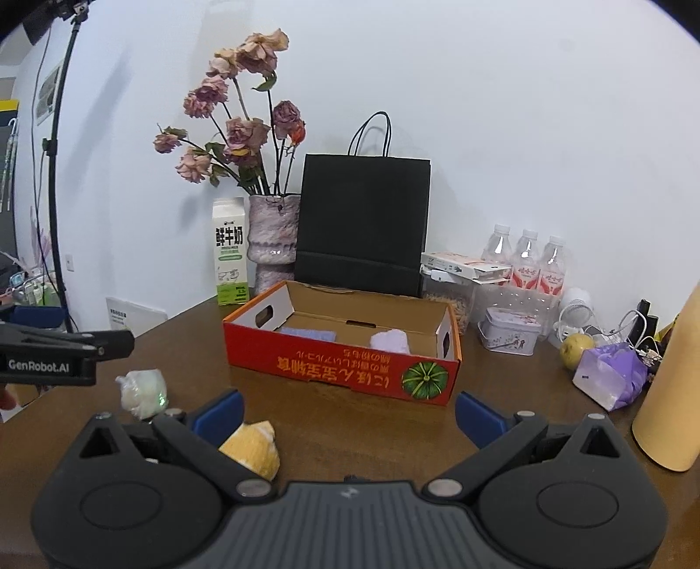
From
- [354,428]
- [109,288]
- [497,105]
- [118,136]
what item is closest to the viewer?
[354,428]

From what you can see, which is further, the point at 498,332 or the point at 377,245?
the point at 377,245

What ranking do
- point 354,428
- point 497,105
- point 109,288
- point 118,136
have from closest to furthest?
point 354,428
point 497,105
point 118,136
point 109,288

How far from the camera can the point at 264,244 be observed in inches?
25.85

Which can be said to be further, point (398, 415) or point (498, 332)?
point (498, 332)

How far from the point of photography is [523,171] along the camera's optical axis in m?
0.56

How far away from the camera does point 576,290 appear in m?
0.57

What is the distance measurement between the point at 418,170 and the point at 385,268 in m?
0.19

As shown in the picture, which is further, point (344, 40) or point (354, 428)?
point (344, 40)

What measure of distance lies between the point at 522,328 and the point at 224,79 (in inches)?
29.28

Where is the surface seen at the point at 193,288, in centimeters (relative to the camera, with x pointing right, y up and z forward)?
(-49.1, 8.6, 92.9)

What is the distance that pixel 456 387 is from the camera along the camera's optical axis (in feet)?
1.49

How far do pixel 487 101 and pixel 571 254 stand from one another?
37.4 cm

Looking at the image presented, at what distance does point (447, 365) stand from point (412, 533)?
359 mm

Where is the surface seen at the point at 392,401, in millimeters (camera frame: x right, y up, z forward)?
(55, -112, 417)

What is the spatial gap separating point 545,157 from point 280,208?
571 millimetres

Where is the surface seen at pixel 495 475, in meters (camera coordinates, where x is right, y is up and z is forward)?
(0.032, -0.036, 0.061)

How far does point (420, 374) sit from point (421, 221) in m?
0.29

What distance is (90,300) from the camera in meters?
1.17

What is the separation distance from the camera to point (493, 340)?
1.840 ft

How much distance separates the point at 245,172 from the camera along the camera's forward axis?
0.62 meters

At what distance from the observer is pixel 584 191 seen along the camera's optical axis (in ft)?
1.73

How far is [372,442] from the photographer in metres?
0.34
